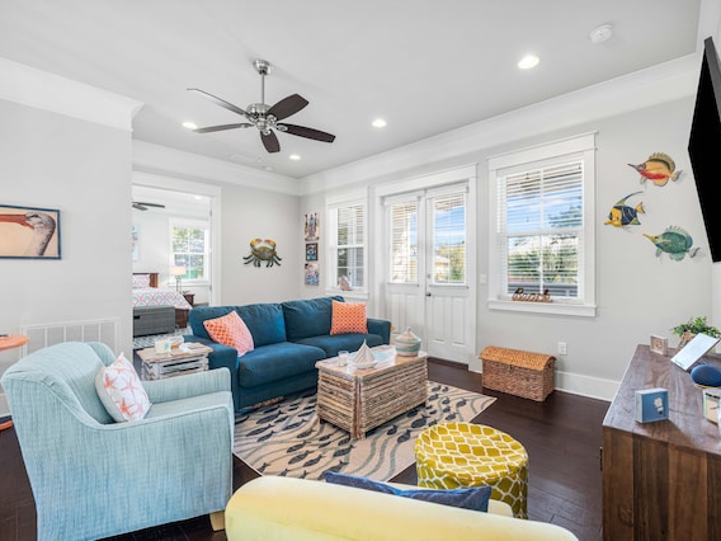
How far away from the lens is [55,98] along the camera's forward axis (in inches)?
126

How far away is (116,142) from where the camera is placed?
139 inches

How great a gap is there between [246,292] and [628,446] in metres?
5.43

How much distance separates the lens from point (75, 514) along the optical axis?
4.77ft

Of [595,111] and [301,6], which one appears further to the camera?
[595,111]

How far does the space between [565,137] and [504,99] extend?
0.71 metres

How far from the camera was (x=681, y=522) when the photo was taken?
0.96 meters

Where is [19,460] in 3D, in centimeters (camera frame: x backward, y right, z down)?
(-234, -221, 123)

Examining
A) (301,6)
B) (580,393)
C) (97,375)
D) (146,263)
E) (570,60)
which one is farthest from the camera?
(146,263)

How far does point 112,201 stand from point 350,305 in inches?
105

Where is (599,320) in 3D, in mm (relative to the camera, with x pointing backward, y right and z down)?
(-3076, 2253, 470)

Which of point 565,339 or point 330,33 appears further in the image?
point 565,339

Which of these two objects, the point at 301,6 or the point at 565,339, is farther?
the point at 565,339

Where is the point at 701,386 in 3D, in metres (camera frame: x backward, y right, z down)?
(-1.44, 1.53, 0.52)

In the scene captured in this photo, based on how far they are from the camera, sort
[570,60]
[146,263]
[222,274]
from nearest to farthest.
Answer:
[570,60], [222,274], [146,263]

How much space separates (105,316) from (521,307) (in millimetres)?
4219

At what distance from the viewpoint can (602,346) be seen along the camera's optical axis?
3063 mm

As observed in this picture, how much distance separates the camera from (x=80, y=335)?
132 inches

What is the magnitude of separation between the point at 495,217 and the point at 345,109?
2.02 m

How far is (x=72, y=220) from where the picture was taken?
3316mm

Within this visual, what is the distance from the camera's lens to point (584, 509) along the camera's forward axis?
1702 millimetres

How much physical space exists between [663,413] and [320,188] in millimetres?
5543

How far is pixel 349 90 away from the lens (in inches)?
127
